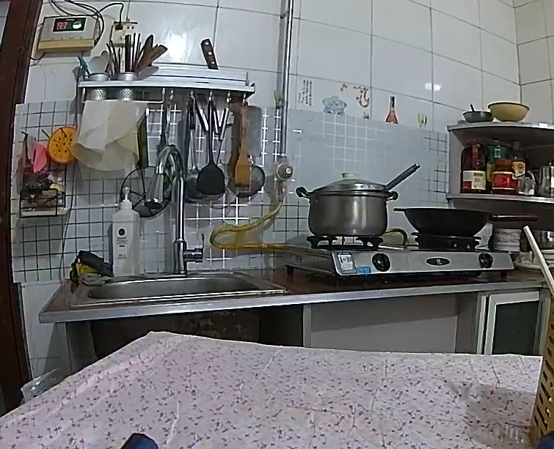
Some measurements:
[request] distance the surface at (537,162) and the surface at (276,264)
(Unit: centimetres) Leave out the unit.
[reply] 130
[request] So how far is the surface at (32,391) from the surface at (409,11), in centimetres? Leave out the unit.
[reply] 210
[request] Along the camera's viewing axis, how much farther is the surface at (325,67) than the surface at (32,391), in centimetres? Leave out the unit.
[reply] 52
[request] Estimate depth: the surface at (537,162). (Unit: centimetres) Leave out the unit.
[reply] 185
[request] Which is at less depth: the surface at (194,21) or the surface at (409,11)?
[reply] surface at (194,21)
[request] Please compute the straight-line distance between the surface at (194,21) and the surface at (505,214). (Unit: centimetres) Leave out the unit.
[reply] 159
[request] Is the surface at (505,214) farther from the camera than the surface at (276,264), or is it the other way around?
[reply] surface at (505,214)
